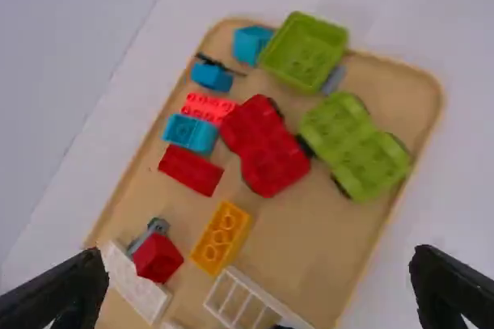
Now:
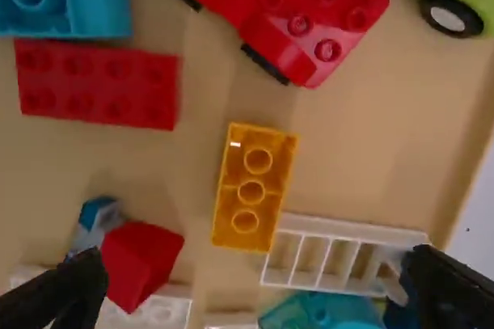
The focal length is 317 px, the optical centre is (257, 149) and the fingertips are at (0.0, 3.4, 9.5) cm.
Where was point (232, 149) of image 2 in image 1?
[219, 212]
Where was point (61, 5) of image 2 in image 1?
[189, 136]
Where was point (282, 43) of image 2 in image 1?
[252, 172]
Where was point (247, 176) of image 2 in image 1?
[219, 228]
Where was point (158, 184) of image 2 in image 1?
[187, 224]
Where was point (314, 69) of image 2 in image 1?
[267, 189]
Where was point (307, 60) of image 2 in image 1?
[263, 183]
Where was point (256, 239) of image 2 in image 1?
[210, 266]
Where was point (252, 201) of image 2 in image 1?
[217, 243]
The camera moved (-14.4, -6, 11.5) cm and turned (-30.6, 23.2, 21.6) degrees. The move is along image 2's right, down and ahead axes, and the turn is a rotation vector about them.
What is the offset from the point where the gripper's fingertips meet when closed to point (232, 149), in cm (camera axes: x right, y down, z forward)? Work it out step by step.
Match in image 1: (219, 212)
Lens distortion: small
Corrected for the turn = (219, 212) rotated by (30.6, -23.2, -21.6) degrees = (67, 76)
Disparity in x = 67 - 232 = -165 px
Pixels from centre = 67 - 257 = -190 px
Depth = (focal length · move right - pixels from centre · move ahead) / disparity = (317 · (-14.4) - (-190) · 11.5) / (-165) = (-4564.8 - (-2185)) / (-165) = -2379.8 / (-165) = 14.4 cm
Right of the camera = (x - centre x) · depth / focal length = (232 - 257) · 14.4 / 317 = -1.1 cm
Down from the camera = (y - centre y) · depth / focal length = (149 - 149) · 14.4 / 317 = 0.0 cm
From the fingertips = (right, down, depth) - fingertips = (-1.1, 0.0, 14.4) - (0.0, 3.4, 9.5) = (-1.1, -3.4, 4.9) cm
Would closing now pinch that exact spot? no
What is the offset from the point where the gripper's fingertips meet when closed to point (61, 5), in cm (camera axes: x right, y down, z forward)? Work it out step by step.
Match in image 1: (189, 136)
Lens distortion: small
Corrected for the turn = (189, 136) rotated by (30.6, -23.2, -21.6) degrees = (-37, -7)
Disparity in x = -37 - 61 = -98 px
Pixels from centre = -37 - 257 = -294 px
Depth = (focal length · move right - pixels from centre · move ahead) / disparity = (317 · (-14.4) - (-294) · 11.5) / (-98) = (-4564.8 - (-3381)) / (-98) = -1183.8 / (-98) = 12.1 cm
Right of the camera ≈ -7.7 cm
Down from the camera ≈ -5.5 cm
From the fingertips = (right, down, depth) - fingertips = (-7.7, -5.5, 12.1) - (0.0, 3.4, 9.5) = (-7.7, -8.9, 2.6) cm
Would closing now pinch that exact spot? no
